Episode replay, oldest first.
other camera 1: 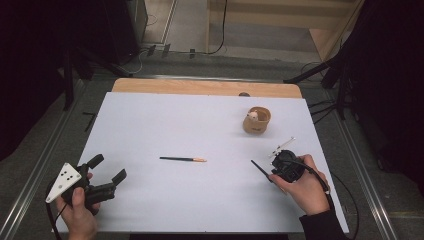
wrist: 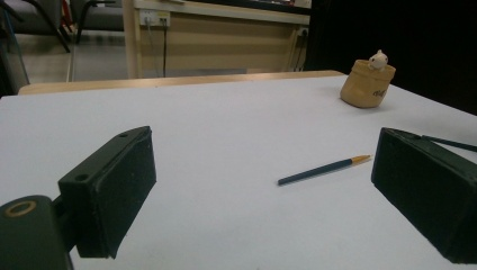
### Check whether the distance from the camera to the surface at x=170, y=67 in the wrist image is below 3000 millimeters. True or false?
True.

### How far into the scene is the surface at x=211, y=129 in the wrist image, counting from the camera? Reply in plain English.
The range from the camera to the surface at x=211, y=129 in the wrist image is 324 millimeters.

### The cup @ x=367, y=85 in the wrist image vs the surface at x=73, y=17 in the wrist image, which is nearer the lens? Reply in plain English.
Of the cup @ x=367, y=85 in the wrist image and the surface at x=73, y=17 in the wrist image, the camera is closer to the cup @ x=367, y=85 in the wrist image.

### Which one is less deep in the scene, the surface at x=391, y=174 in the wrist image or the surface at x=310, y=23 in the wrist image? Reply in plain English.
In the comparison between the surface at x=391, y=174 in the wrist image and the surface at x=310, y=23 in the wrist image, the closer to the camera is the surface at x=391, y=174 in the wrist image.

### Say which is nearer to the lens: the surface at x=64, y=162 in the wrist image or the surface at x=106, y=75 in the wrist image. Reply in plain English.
Out of the surface at x=64, y=162 in the wrist image and the surface at x=106, y=75 in the wrist image, closest to the camera is the surface at x=64, y=162 in the wrist image.

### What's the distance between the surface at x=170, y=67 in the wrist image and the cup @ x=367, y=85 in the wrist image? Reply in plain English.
The cup @ x=367, y=85 in the wrist image lies at a distance from the surface at x=170, y=67 in the wrist image of about 1402 millimeters.

